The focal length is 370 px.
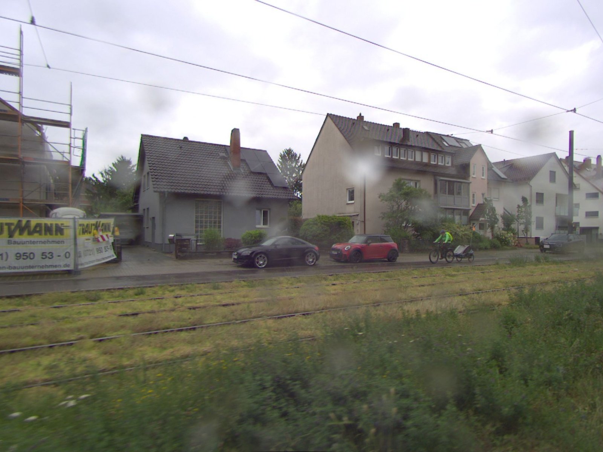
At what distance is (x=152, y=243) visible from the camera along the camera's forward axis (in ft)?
81.8

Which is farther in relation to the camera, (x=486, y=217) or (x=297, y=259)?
(x=486, y=217)

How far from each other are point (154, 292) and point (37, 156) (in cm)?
1489

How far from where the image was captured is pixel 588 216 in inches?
2103

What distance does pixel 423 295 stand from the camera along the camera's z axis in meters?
8.49

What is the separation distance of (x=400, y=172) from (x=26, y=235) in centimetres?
2786

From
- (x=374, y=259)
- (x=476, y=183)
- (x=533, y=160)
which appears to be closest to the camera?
(x=374, y=259)

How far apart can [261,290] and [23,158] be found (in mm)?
16805

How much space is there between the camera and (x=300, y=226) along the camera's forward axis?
2424cm

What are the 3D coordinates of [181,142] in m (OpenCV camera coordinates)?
(-8.78, -5.90, 27.12)

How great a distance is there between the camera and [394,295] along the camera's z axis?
8833 mm

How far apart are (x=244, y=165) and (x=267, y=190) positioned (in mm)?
3153

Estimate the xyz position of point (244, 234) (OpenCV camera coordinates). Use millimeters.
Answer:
(-3202, 474, 20864)

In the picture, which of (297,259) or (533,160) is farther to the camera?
(533,160)

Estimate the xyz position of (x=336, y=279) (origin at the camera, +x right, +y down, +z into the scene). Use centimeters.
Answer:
(105, 155, 1112)

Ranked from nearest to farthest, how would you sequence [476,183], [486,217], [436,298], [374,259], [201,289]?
[436,298], [201,289], [374,259], [486,217], [476,183]

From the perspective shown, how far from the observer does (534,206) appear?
45.0m

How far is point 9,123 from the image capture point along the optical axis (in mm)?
19119

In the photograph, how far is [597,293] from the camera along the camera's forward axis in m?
6.44

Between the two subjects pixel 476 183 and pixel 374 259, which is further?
pixel 476 183

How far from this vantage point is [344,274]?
12151 millimetres

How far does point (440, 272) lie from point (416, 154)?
23.2 metres

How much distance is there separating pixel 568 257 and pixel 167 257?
20.9 metres
